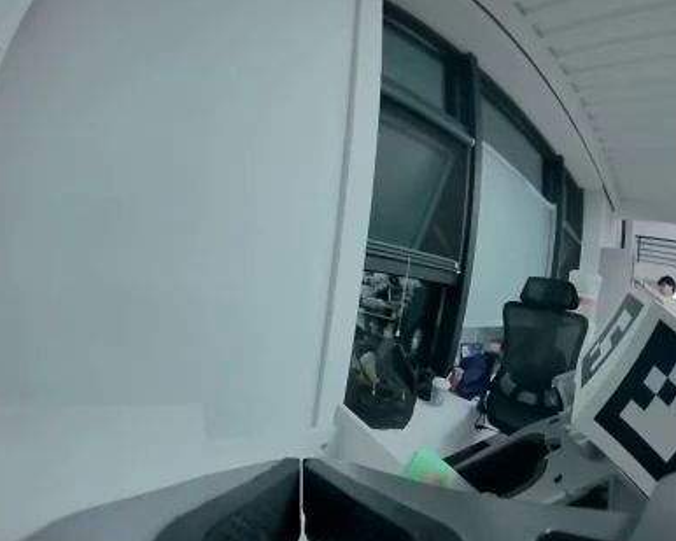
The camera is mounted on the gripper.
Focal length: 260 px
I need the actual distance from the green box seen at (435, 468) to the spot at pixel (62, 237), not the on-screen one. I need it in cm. 79.5 centimetres
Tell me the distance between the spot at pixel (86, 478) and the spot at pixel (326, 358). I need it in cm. 68.2 centimetres
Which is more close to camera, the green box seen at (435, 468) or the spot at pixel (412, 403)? The green box seen at (435, 468)
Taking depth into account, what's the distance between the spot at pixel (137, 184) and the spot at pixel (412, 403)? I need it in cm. 118.4 centimetres
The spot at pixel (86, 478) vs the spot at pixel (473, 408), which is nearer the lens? The spot at pixel (86, 478)
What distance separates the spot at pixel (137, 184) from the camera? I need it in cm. 52.4 centimetres
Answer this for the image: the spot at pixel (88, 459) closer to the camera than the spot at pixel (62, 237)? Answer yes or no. Yes
